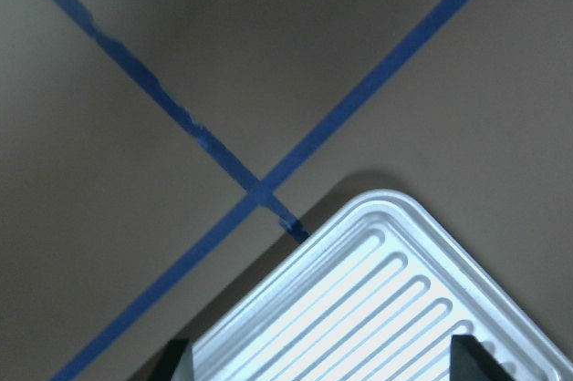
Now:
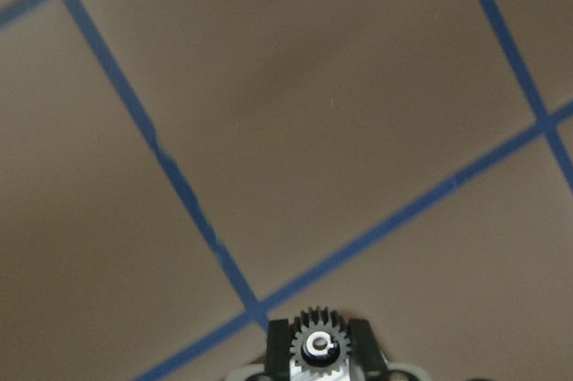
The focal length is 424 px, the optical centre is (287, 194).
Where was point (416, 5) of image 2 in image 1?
out of view
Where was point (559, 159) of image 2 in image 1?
out of view
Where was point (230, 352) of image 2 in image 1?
[240, 246]
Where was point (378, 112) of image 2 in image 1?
out of view
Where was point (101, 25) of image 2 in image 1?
out of view
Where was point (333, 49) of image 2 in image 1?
out of view
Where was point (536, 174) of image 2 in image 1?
out of view
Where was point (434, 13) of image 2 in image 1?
out of view
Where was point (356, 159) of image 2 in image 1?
out of view
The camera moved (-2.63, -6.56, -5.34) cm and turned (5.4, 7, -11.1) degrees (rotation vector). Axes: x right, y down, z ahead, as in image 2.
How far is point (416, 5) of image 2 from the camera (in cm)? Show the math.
Match in image 1: out of view, so can't triangulate
Depth by eye: about 28.9 cm
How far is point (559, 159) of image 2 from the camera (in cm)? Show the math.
Match in image 1: out of view, so can't triangulate
Depth by eye: about 30.3 cm
